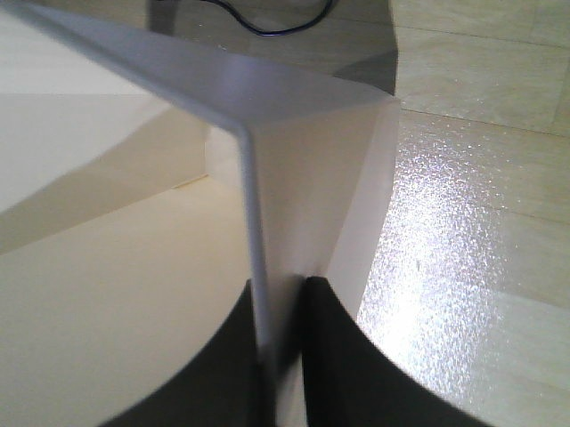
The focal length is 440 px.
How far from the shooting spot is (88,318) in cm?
30.9

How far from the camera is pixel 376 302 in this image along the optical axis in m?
0.743

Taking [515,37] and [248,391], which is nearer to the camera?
[248,391]

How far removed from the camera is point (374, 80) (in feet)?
2.382

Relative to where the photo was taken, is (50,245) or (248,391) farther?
(50,245)

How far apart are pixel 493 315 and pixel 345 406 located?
725mm

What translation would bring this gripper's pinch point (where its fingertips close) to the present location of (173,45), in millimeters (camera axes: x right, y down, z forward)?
(-33, -75, 8)

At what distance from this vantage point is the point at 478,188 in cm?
69.3

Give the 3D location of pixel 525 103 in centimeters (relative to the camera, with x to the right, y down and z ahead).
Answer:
(36.3, -14.5, 67.4)

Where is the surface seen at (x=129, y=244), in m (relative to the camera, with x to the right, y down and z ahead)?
(-0.145, 0.042, 0.413)

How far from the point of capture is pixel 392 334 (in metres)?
0.740

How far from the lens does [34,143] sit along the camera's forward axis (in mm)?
335

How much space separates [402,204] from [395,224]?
3.5 centimetres

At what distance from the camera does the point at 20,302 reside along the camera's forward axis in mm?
304

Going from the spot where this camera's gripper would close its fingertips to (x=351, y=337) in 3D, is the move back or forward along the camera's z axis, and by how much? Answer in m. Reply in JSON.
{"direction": "back", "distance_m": 0.036}

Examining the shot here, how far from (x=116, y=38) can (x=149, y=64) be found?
0.020 m

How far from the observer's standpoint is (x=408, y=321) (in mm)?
732

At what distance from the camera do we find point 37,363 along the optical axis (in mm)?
250

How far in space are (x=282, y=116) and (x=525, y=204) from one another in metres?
0.695

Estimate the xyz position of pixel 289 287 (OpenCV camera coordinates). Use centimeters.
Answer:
(0.1, 2.1, 10.5)

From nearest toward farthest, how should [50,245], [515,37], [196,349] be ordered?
[196,349]
[50,245]
[515,37]

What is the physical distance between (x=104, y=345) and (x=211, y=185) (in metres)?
0.253

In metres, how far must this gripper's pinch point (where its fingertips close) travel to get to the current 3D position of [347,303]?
0.162

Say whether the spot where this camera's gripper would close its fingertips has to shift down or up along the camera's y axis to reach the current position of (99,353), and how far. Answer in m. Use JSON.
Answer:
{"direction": "down", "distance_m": 0.065}

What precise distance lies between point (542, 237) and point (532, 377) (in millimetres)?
222

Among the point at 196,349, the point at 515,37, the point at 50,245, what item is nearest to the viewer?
the point at 196,349

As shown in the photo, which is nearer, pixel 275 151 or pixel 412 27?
pixel 275 151
